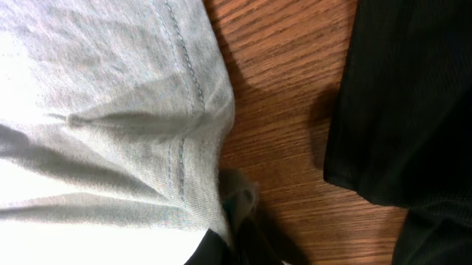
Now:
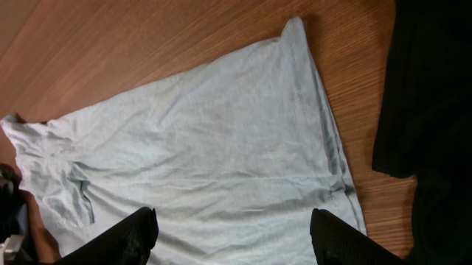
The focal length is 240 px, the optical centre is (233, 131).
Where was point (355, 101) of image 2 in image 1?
[286, 25]
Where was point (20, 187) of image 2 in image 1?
out of view
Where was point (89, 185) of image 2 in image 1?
out of view
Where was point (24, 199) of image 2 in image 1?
out of view
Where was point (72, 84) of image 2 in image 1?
out of view
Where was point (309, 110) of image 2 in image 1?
[184, 52]
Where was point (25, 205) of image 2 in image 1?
out of view
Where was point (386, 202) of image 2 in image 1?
[348, 230]
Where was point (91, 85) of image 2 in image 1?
out of view
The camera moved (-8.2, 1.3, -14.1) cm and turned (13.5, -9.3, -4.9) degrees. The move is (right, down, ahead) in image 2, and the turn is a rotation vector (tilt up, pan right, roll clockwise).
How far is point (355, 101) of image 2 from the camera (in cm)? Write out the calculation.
Match in image 1: (286, 25)
Lens distortion: small
Corrected for the turn = (286, 25) rotated by (-13.5, 9.3, 4.9) degrees = (330, 90)
Parallax in x = 330 − 355 = -25 px
Pixels from centre = 330 − 233 = 97 px
Depth = (focal length × move right − pixels from centre × move ahead) ÷ parallax = (240 × (-8.2) − 97 × (-14.1)) ÷ (-25) = (-1968 − (-1367.7)) ÷ (-25) = -600.3 ÷ (-25) = 24.0 cm
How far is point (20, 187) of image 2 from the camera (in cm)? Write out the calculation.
Match in image 1: out of view, so can't triangulate
Depth by eye ≈ 52.5 cm
